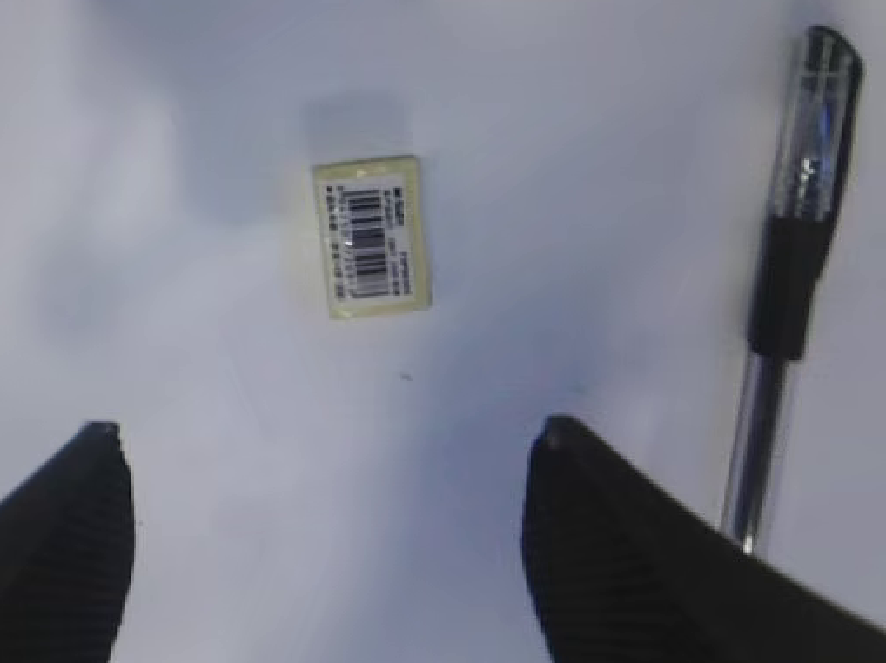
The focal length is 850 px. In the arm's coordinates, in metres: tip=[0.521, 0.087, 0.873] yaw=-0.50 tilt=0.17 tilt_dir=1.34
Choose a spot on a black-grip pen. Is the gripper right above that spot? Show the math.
Black-grip pen: pixel (782, 300)
Spot straight below the gripper: (333, 291)
Gap right in the image ≈ 0.098 m
Gap up in the image ≈ 0.001 m
Image right, in the arm's axes = (cos(yaw), sin(yaw)) = (cos(-0.50), sin(-0.50)) = (0.878, -0.479)
Image up, in the arm's axes = (-sin(yaw), cos(yaw)) = (0.479, 0.878)
Move = gap right · image right + gap up · image up = 0.098 · (0.878, -0.479) + 0.001 · (0.479, 0.878) = (0.087, -0.046) m
Target = tip + move = (0.521, 0.087) + (0.087, -0.046) = (0.608, 0.041) m
Distance to move = √(0.087² + (-0.046)²) = 0.098 m
Lined up (within 0.02 m)? 0.098 ≥ 0.02, so no
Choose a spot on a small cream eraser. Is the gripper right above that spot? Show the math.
Small cream eraser: pixel (371, 235)
Spot straight below the gripper: (333, 291)
Gap right in the image ≈ 0.009 m
Gap up in the image ≈ 0.013 m
Image right, in the arm's axes = (cos(yaw), sin(yaw)) = (cos(-0.50), sin(-0.50)) = (0.878, -0.479)
Image up, in the arm's axes = (-sin(yaw), cos(yaw)) = (0.479, 0.878)
Move = gap right · image right + gap up · image up = 0.009 · (0.878, -0.479) + 0.013 · (0.479, 0.878) = (0.014, 0.007) m
Target = tip + move = (0.521, 0.087) + (0.014, 0.007) = (0.535, 0.094) m
Distance to move = √(0.014² + 0.007²) = 0.016 m
Lined up (within 0.02 m)? 0.016 < 0.02, so yes
